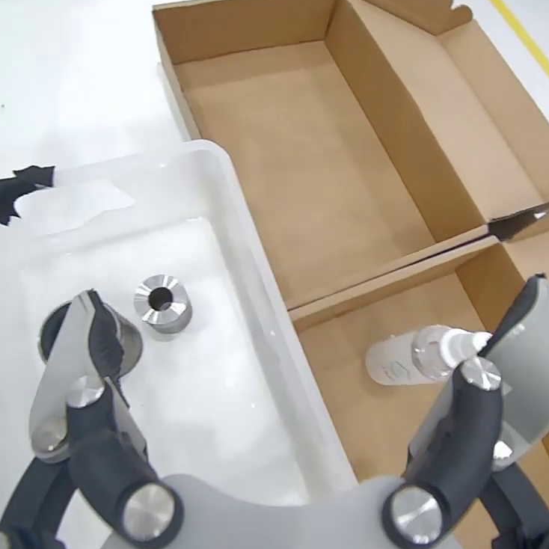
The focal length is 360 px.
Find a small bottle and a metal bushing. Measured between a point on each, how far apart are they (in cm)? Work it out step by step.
Small bottle: pixel (425, 354), depth ~ 23.1 cm
Metal bushing: pixel (163, 305), depth ~ 27.6 cm
Gap across the image ~ 18.9 cm
Depth gap = 27.6 - 23.1 = 4.5 cm
Total distance = sqrt(gap across the image**2 + depth gap**2) = sqrt(18.9**2 + 4.5**2) = 19.4 cm
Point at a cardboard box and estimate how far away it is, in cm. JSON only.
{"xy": [382, 140], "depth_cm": 40.5}
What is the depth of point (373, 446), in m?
0.301
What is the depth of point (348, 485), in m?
0.203
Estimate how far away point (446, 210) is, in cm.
35.4
